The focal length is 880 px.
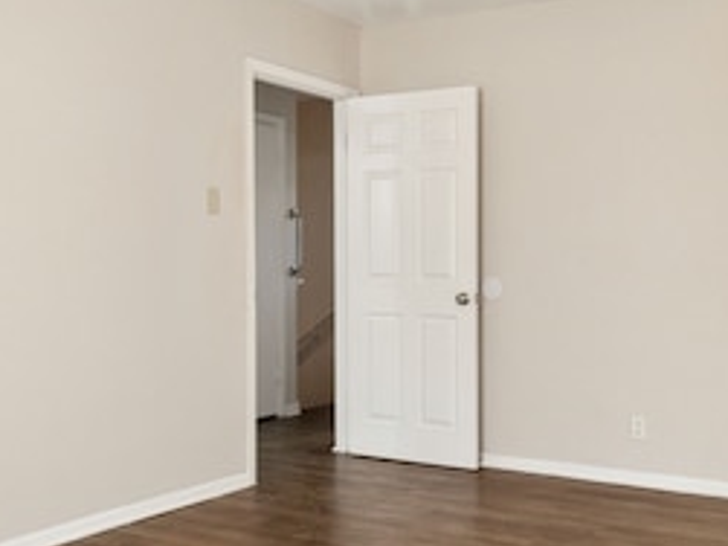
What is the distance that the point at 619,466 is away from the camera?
4465mm

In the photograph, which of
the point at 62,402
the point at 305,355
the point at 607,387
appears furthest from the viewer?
the point at 305,355

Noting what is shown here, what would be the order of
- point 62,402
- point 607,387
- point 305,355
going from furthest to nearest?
point 305,355, point 607,387, point 62,402

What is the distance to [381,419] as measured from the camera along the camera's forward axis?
5.14m

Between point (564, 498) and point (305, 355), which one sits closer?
point (564, 498)

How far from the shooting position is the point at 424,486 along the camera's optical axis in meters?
4.48

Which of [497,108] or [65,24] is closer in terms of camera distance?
[65,24]

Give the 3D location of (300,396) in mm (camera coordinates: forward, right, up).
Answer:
(6917, -466, -964)

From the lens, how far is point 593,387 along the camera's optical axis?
455 cm

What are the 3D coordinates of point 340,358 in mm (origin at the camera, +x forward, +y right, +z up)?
(5277, -116, -514)

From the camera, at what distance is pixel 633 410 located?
4420 mm

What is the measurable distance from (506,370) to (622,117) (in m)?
1.50

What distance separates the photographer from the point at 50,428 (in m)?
3.68

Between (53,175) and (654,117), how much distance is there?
111 inches

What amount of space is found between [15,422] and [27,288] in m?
0.52

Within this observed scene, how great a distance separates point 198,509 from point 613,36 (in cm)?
313

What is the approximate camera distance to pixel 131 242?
4007mm

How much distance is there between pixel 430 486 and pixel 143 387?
1.51 meters

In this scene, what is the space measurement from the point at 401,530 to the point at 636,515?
1082 mm

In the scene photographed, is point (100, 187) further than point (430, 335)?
No

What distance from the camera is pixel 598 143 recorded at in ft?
14.9

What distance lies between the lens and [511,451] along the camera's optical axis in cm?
481

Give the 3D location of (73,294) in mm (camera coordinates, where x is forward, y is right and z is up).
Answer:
(3768, -1173, -93)
